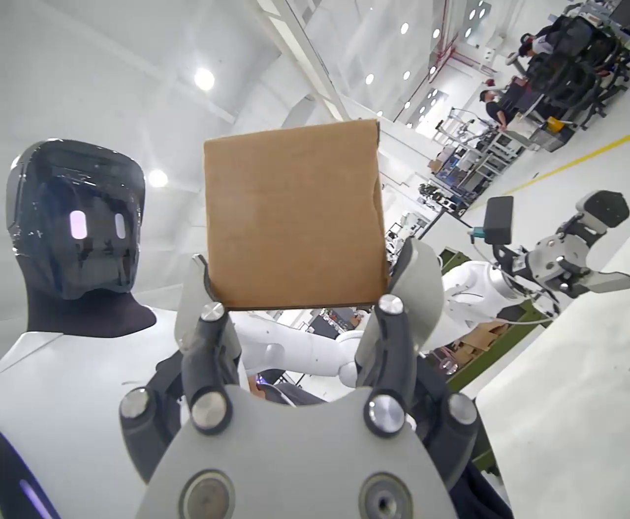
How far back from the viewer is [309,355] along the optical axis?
0.50 m

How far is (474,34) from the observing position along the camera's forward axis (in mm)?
5101

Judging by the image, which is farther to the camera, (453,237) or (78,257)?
(453,237)

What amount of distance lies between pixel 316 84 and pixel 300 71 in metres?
0.44

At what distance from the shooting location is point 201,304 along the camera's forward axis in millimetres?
94

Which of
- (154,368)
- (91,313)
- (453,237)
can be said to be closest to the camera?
(154,368)

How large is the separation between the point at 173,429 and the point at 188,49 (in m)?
4.27

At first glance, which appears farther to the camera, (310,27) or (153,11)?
(310,27)

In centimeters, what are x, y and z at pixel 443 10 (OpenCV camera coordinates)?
(341.1, -577.4, 504.0)

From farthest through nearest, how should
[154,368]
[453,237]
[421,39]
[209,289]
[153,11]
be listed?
[421,39], [153,11], [453,237], [154,368], [209,289]

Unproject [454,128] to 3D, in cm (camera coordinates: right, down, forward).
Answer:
(358.1, -286.2, 530.2)

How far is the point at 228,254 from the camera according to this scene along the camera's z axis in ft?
0.34

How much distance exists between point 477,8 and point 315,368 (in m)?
8.33

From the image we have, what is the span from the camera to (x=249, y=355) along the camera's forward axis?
1.537 ft

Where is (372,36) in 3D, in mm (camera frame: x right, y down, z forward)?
(1478, -4510, 4678)

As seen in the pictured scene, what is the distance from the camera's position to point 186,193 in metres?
4.46

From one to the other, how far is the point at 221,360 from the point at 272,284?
37mm

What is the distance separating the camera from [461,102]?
5470 millimetres

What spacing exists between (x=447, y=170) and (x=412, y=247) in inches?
252.00

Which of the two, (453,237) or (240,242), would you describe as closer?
(240,242)

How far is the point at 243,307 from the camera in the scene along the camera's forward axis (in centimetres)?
10.5

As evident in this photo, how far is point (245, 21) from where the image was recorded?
3238 mm

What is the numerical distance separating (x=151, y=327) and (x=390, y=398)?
33.9 cm
